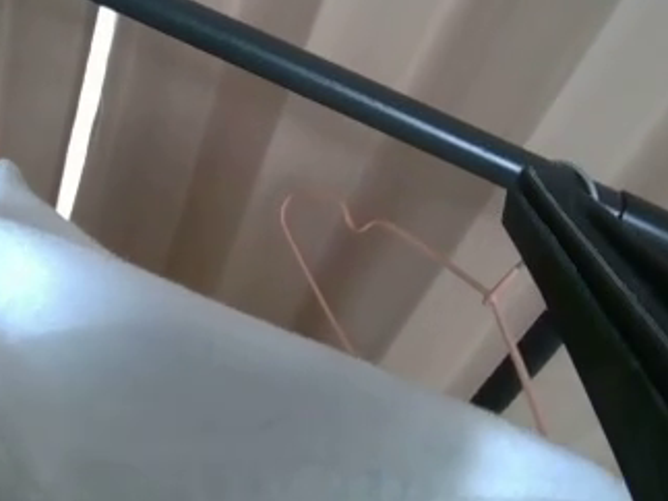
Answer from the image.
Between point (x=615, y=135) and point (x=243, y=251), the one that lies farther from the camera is point (x=243, y=251).
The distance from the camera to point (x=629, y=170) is 24 in.
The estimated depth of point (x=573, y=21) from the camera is 21 in.
